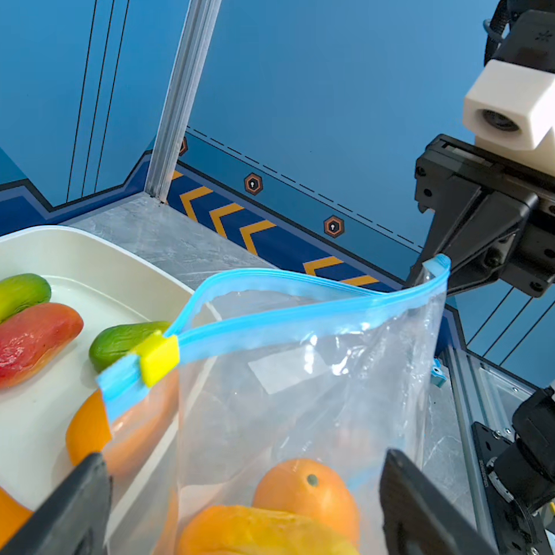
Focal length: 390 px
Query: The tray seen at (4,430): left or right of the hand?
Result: Left
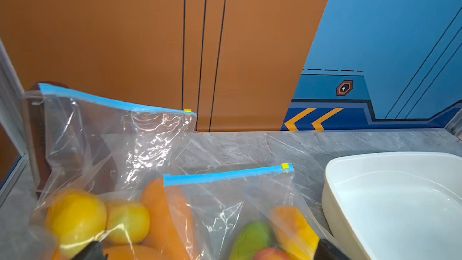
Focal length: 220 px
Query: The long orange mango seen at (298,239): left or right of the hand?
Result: Right
